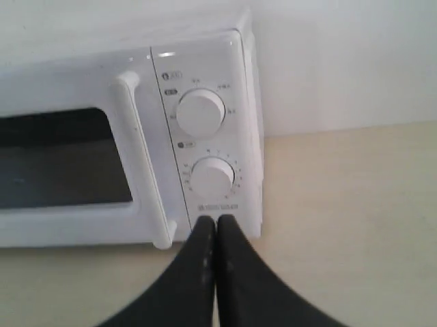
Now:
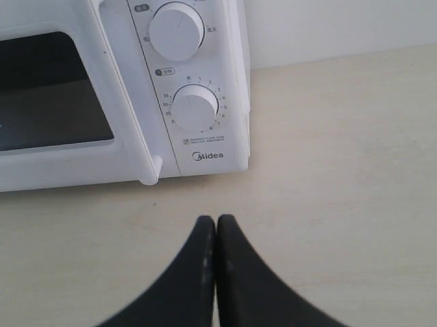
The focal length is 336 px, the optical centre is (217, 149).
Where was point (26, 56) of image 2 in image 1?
[62, 126]
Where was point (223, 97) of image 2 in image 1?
[239, 169]
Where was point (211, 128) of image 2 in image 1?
[226, 197]
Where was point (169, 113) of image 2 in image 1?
[188, 181]
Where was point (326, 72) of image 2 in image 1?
[336, 140]
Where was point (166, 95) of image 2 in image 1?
[186, 165]
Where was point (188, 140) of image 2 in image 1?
[203, 207]
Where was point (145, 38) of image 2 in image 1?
[171, 116]
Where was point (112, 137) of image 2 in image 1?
[131, 200]
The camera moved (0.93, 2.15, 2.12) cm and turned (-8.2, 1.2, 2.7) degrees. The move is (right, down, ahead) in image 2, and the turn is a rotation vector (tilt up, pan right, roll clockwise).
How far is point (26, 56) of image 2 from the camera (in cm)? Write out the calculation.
In image 1: (62, 126)
Lens distortion: small
With the camera's turn undone = (62, 126) rotated by (8.2, -1.2, -2.7) degrees = (48, 84)
Parallax in y = 84 - 56 = 28 px
Pixels from centre = 84 - 149 = -65 px
Depth = (focal length * move down - pixels from centre * move ahead) / parallax = (336 * 2.15 - (-65) * 2.12) / 28 = (722.4 - (-137.8)) / 28 = 860.2 / 28 = 30.7 cm
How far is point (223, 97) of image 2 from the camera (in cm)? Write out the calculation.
In image 1: (239, 169)
Lens distortion: small
With the camera's turn undone = (239, 169) rotated by (8.2, -1.2, -2.7) degrees = (232, 120)
Parallax in y = 120 - 97 = 23 px
Pixels from centre = 120 - 149 = -29 px
Depth = (focal length * move down - pixels from centre * move ahead) / parallax = (336 * 2.15 - (-29) * 2.12) / 23 = (722.4 - (-61.48)) / 23 = 783.88 / 23 = 34.1 cm
